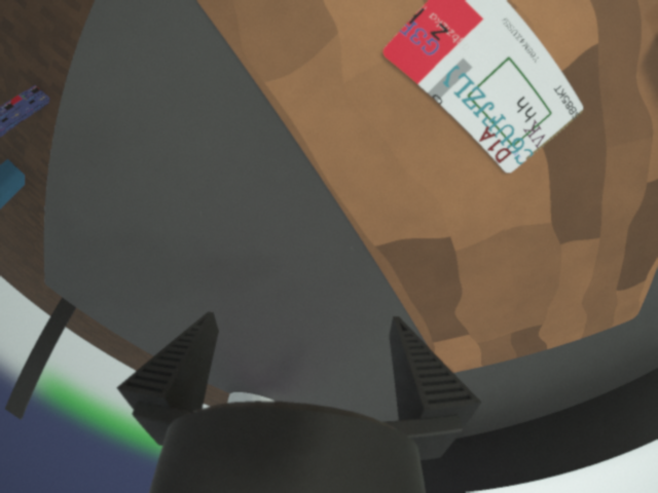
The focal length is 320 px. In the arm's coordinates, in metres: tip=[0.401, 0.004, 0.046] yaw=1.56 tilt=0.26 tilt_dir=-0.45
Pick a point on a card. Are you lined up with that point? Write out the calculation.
Card: at (487, 75)
Spot straight below the gripper: (322, 221)
Offset right in the image ≈ 0.068 m
Offset up in the image ≈ 0.092 m
Image right, in the arm's axes = (cos(yaw), sin(yaw)) = (cos(1.56), sin(1.56)) = (0.011, 1.000)
Image up, in the arm's axes = (-sin(yaw), cos(yaw)) = (-1.000, 0.011)
Move = offset right × image right + offset up × image up = 0.068 × (0.011, 1.000) + 0.092 × (-1.000, 0.011) = (-0.091, 0.069) m
Goal = tip + move = (0.401, 0.004) + (-0.091, 0.069) = (0.310, 0.073) m
Distance to move = √((-0.091)² + 0.069²) = 0.114 m
Lined up (within 0.02 m)? 0.114 ≥ 0.02, so no
